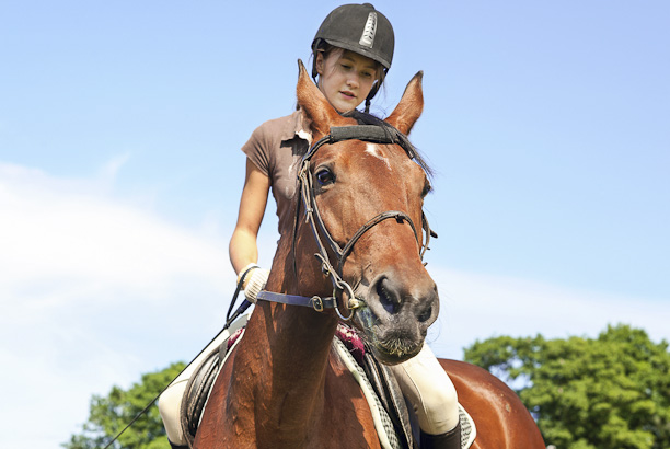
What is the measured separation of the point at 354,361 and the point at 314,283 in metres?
1.37

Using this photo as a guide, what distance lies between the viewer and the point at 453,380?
7723 mm

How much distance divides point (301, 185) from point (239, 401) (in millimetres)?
1462

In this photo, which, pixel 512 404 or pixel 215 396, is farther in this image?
pixel 512 404

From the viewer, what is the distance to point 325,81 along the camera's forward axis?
235 inches

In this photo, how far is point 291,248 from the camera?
4.68 meters

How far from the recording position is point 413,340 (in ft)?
11.8

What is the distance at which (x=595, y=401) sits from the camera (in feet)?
154

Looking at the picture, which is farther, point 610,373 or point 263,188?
point 610,373

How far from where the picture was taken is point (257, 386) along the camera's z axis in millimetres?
4512

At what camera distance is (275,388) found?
174 inches

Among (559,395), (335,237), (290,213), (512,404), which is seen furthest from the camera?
(559,395)

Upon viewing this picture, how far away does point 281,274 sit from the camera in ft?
15.4

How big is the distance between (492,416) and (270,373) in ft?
13.0

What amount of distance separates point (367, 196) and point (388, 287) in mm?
668

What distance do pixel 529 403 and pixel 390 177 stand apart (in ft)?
155

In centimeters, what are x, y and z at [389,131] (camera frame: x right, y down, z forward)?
(36, -61, 466)

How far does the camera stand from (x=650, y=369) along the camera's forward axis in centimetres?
4938

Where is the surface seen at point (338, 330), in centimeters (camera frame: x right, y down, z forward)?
(3, 85, 570)

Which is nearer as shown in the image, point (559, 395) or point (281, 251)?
point (281, 251)

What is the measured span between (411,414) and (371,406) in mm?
739

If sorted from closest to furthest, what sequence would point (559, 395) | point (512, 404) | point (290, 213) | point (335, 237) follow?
point (335, 237)
point (290, 213)
point (512, 404)
point (559, 395)

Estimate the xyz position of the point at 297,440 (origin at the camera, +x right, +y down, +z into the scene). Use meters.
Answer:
(-0.24, 1.36, 4.44)
